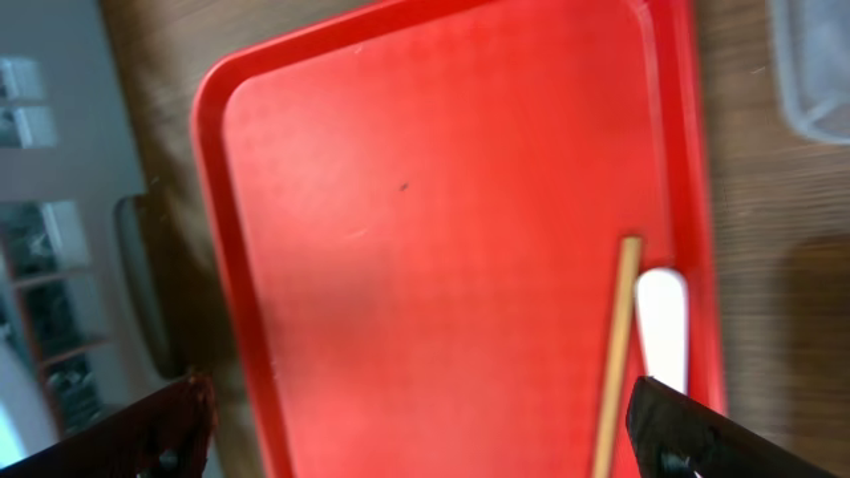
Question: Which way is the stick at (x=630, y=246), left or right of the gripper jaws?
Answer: right

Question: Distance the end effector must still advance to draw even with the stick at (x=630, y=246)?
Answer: approximately 13.3 cm

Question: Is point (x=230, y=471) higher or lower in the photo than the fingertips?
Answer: lower

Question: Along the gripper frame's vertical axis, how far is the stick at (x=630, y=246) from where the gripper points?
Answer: 2.7 cm down

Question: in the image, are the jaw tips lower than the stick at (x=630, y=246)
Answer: yes

